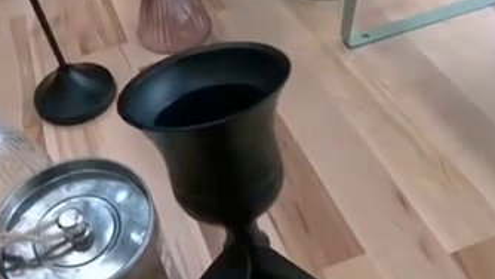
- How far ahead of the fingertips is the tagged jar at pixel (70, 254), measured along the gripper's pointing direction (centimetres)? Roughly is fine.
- Close to 9 cm.
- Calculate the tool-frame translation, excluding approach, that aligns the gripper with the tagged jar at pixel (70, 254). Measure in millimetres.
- The alignment correction needed for the tagged jar at pixel (70, 254) in the gripper's own frame is 72 mm left and 48 mm down.
